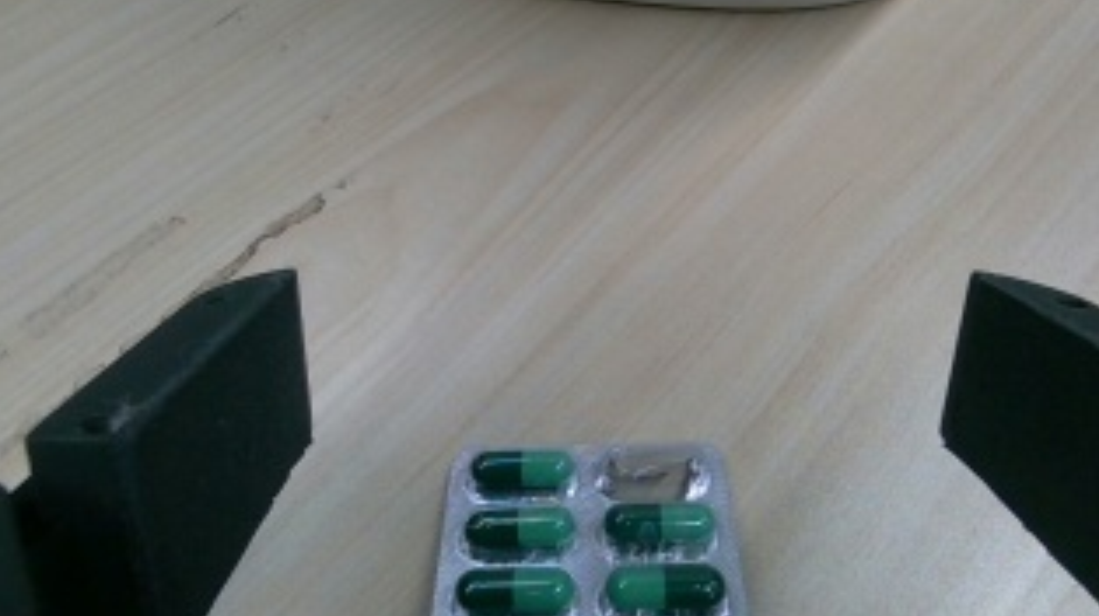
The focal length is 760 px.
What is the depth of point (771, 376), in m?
0.171
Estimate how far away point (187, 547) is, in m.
0.070
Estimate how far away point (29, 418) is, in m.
0.173
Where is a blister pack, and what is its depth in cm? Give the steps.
Location: (589, 561)
Edges: (439, 560), (740, 560)
Size in the image = 740 - 439 = 301 px
True size: about 5.7 cm
Depth = focal length * true size / size in the image = 760 * 5.7 / 301 = 14.4 cm
